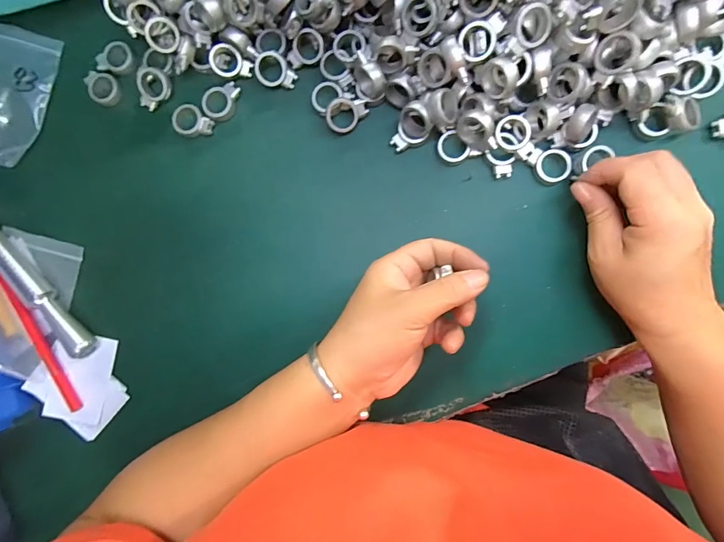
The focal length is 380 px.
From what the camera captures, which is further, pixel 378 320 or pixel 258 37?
pixel 258 37

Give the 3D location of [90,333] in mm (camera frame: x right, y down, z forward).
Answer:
(-237, 54, 335)

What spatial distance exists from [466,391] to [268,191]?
0.775 feet

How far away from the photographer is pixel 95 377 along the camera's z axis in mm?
336

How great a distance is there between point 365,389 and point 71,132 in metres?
0.348

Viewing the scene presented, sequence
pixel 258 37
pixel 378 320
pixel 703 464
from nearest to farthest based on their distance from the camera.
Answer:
pixel 378 320 < pixel 703 464 < pixel 258 37

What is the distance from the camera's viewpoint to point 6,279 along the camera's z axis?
330mm

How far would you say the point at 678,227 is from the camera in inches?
8.83

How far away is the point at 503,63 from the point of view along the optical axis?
264 mm

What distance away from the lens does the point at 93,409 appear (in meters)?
0.335

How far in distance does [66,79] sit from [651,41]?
0.471 meters

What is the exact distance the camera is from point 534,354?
0.300m

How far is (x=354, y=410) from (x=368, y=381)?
0.027 metres

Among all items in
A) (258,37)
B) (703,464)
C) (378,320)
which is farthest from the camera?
(258,37)

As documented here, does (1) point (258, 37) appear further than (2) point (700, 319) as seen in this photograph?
Yes

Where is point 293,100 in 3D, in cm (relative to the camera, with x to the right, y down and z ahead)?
(-5.8, -14.5, 32.6)

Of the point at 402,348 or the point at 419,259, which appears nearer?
the point at 402,348

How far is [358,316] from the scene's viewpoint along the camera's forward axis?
0.228 metres

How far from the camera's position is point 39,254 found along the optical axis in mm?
348

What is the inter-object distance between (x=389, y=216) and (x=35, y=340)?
0.326 m

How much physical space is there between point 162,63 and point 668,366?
0.454 metres

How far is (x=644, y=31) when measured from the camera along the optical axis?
0.841ft

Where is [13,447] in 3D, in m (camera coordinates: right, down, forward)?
(-0.330, 0.167, 0.363)
